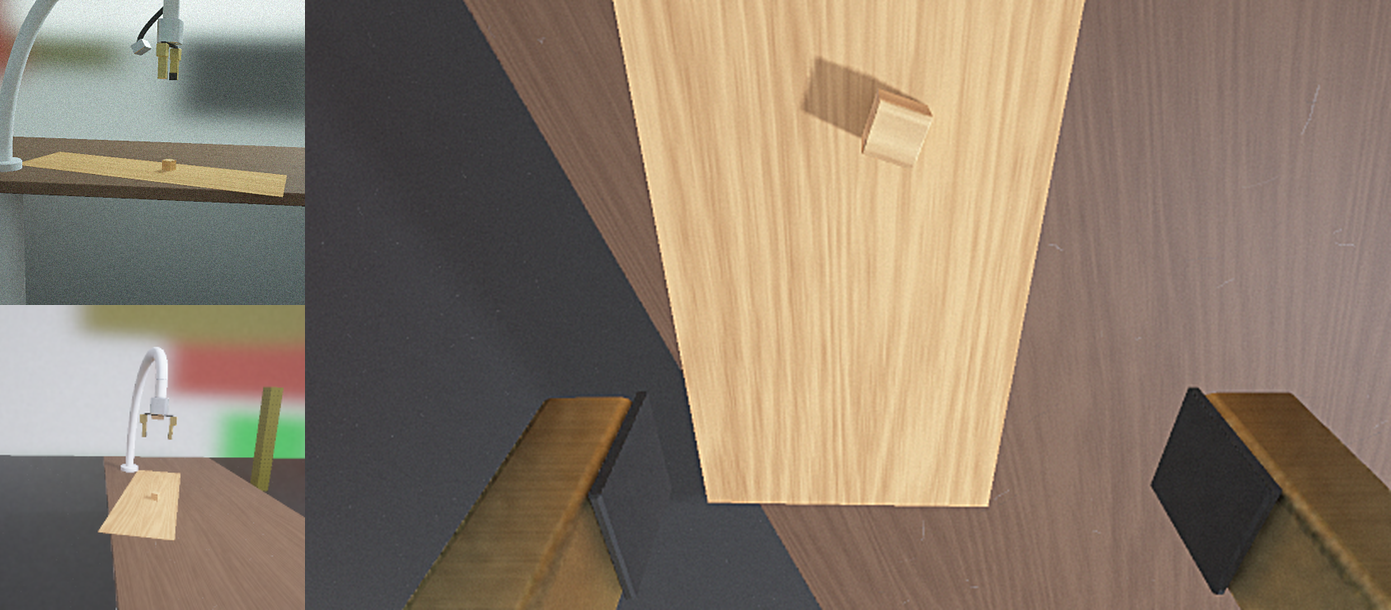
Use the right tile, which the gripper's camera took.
How far is it from the fingertips to the cube? Tell me briefly. From the end effector fingertips to the cube it is 20.7 centimetres.
